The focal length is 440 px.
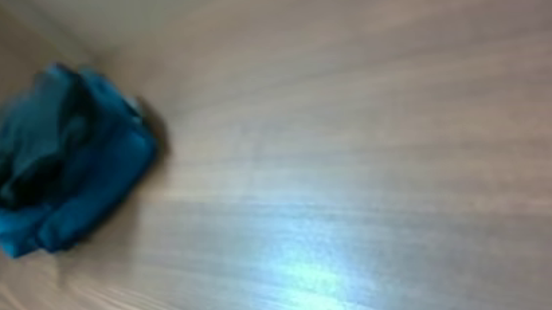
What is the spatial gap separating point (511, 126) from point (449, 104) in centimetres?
5.4

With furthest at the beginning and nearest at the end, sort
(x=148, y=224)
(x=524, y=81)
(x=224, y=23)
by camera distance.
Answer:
(x=224, y=23)
(x=148, y=224)
(x=524, y=81)

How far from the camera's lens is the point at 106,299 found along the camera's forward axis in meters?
0.501

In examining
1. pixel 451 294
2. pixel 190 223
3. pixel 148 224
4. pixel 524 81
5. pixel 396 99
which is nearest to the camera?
pixel 451 294

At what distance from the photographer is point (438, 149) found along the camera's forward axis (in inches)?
13.67

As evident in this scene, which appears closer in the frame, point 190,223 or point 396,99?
point 396,99

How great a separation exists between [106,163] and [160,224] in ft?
0.420

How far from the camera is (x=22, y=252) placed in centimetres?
56.3

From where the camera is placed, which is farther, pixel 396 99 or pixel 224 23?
pixel 224 23

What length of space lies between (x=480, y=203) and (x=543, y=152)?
0.051 m

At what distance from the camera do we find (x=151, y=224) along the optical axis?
0.525 metres

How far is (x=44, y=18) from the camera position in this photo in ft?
3.126

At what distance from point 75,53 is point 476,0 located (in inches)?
35.18

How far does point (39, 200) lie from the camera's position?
21.27 inches

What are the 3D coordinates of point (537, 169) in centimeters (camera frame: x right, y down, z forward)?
(17.1, 1.0, 29.6)

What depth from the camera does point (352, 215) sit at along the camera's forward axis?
36.1 cm

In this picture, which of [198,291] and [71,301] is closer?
[198,291]

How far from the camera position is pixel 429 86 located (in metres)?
0.386

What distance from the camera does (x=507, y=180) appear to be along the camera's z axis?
0.999 ft

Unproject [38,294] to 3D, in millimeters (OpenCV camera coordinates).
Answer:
(-352, 206, 607)

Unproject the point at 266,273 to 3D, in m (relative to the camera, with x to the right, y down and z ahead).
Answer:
(-0.009, 0.105, 0.381)

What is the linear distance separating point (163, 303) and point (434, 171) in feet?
0.964

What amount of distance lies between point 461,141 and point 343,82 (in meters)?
0.148
